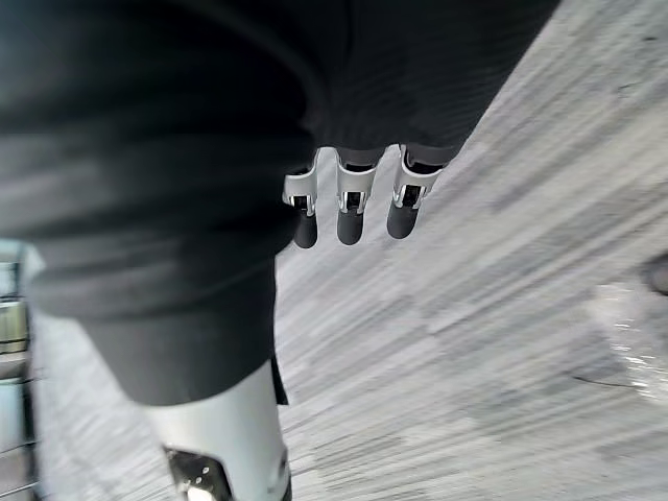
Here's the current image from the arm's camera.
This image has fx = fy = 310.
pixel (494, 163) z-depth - 0.600 m
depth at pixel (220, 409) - 0.068 m
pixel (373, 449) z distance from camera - 0.804 m
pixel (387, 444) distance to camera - 0.777 m
